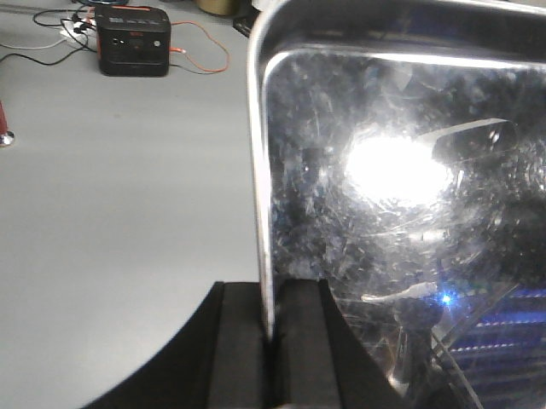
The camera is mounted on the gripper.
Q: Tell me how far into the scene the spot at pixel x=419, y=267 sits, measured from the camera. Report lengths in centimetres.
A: 14.7 centimetres
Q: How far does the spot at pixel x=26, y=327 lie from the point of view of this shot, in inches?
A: 42.1 inches
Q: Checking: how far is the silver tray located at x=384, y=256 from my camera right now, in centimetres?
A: 14.4 centimetres
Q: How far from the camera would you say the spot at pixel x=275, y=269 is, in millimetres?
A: 135 millimetres
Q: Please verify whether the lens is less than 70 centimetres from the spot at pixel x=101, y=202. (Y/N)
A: N
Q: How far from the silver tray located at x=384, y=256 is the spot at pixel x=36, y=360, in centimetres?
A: 111.0 centimetres
